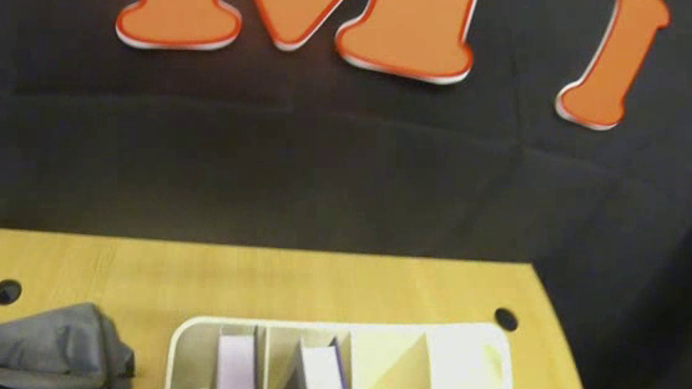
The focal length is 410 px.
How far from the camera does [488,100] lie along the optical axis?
47.0cm

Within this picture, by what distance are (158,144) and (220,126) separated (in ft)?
0.272

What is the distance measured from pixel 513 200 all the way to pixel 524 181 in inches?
1.85

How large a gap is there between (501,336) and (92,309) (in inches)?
20.80

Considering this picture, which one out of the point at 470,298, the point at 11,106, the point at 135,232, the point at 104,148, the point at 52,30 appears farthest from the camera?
the point at 470,298

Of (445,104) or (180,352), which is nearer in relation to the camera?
(180,352)

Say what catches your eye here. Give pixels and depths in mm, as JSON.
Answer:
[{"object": "bookshelf", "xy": [491, 375], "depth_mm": 366}]

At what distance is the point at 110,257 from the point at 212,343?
1.082 ft

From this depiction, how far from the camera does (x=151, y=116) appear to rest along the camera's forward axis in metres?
0.410

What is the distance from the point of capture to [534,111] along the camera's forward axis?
495 mm

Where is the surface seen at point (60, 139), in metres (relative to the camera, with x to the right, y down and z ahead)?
(-0.344, -0.093, 0.400)

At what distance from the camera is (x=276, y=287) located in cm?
59.7

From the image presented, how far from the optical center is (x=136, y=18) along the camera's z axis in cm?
30.9

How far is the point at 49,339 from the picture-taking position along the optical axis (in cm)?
37.3

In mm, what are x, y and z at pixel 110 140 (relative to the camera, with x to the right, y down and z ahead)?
(-280, -85, 423)

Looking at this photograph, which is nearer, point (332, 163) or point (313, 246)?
point (332, 163)

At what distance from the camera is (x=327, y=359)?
27.2 cm

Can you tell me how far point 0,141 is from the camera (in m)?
0.373
